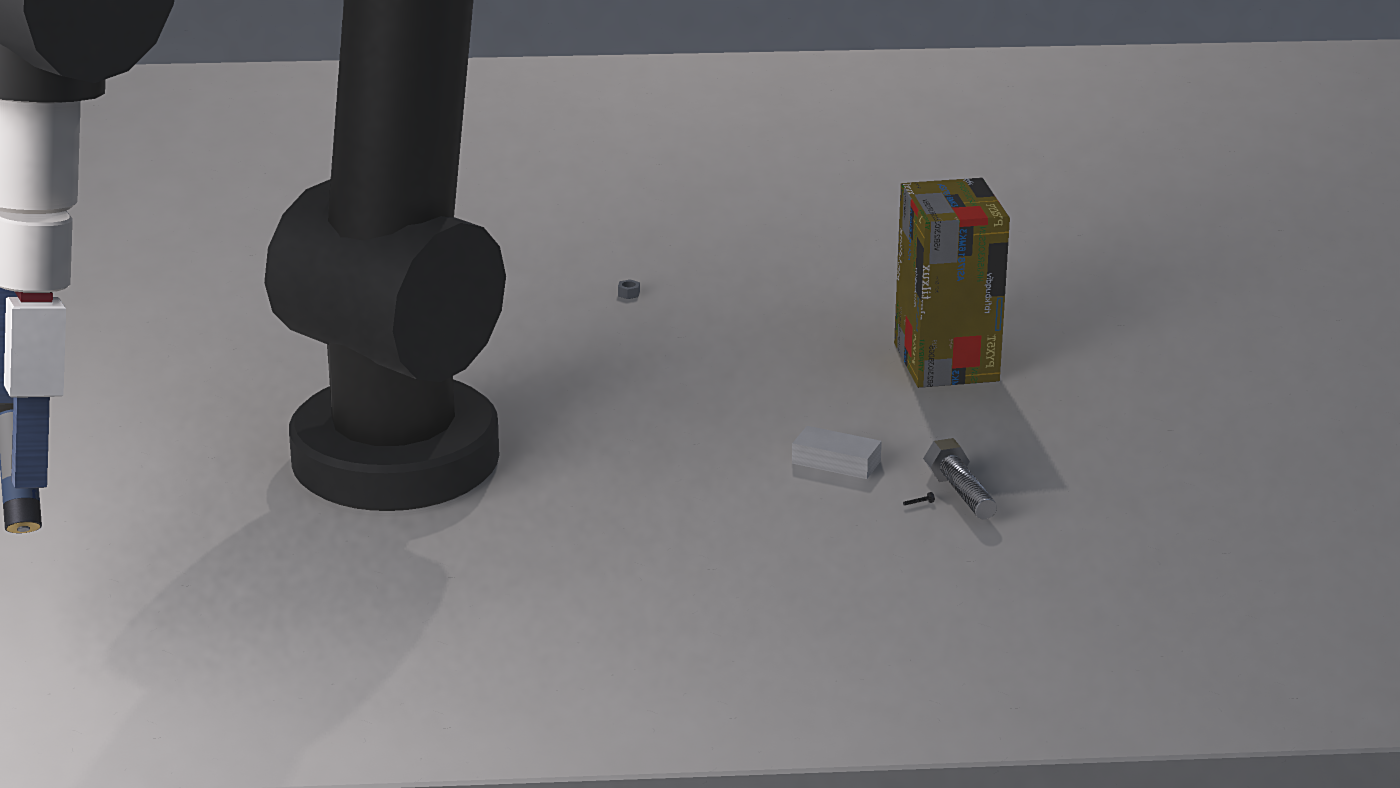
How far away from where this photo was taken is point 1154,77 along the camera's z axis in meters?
2.492

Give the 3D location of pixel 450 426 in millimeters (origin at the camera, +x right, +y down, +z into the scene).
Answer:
(-169, 22, 1810)

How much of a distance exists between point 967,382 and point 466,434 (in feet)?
1.247

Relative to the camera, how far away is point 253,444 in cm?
185.9

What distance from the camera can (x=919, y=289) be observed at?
190.7 cm

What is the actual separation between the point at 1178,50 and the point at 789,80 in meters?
0.383

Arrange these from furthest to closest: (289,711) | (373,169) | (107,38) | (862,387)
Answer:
(862,387) > (373,169) > (289,711) > (107,38)

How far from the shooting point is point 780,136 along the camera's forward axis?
236.1cm

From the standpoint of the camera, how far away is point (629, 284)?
207.7 cm

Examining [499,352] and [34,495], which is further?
[499,352]

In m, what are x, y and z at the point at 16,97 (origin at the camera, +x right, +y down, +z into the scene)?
(-0.373, -0.162, 1.463)

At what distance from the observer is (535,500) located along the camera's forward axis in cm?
179.1

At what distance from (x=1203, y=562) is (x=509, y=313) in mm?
593

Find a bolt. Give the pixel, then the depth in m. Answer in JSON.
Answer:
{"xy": [959, 476], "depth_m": 1.784}

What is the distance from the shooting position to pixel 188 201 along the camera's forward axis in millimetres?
2231

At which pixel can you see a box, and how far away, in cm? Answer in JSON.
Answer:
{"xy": [951, 281], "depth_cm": 190.1}

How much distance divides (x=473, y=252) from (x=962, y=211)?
14.42 inches

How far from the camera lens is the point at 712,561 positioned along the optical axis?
172.3 centimetres

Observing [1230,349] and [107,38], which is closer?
[107,38]
